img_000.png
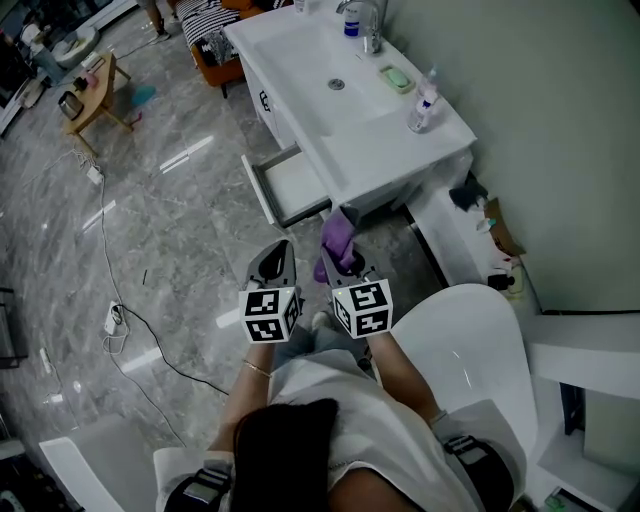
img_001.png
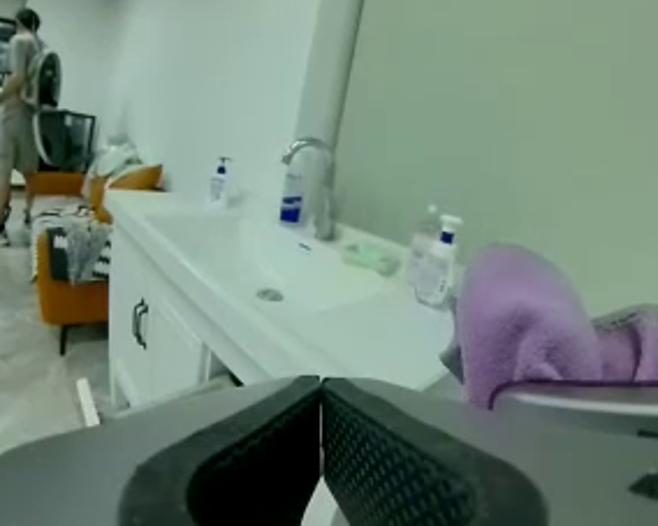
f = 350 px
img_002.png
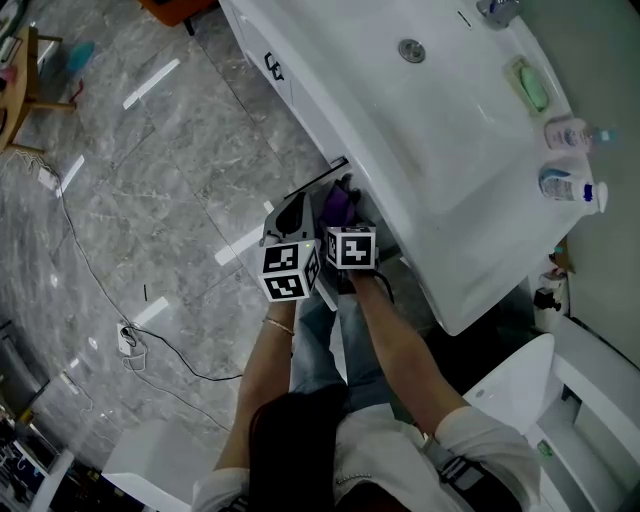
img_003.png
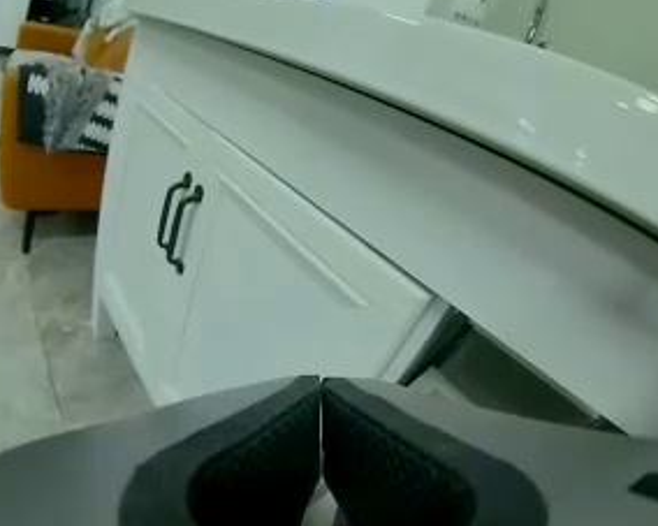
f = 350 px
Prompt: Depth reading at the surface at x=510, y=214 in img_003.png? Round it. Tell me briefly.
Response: It's roughly 18 cm from the lens.

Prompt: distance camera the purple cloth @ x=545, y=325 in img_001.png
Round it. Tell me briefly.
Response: Roughly 12 cm.

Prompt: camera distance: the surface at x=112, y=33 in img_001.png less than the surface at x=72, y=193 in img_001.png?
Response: no

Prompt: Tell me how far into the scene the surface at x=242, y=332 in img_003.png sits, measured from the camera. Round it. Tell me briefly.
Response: Close to 35 cm.

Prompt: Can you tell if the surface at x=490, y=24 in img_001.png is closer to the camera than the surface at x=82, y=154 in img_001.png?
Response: yes

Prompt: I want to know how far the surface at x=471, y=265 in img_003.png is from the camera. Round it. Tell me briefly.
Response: The camera is 20 cm from the surface at x=471, y=265 in img_003.png.

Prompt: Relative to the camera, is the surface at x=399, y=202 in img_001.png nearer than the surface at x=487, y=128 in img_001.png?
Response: no

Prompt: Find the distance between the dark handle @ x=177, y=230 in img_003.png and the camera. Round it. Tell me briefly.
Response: Around 39 cm.

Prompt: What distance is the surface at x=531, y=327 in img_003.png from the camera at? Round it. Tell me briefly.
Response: Close to 18 cm.

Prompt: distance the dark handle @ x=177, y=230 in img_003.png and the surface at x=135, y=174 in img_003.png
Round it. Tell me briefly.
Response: roughly 19 cm

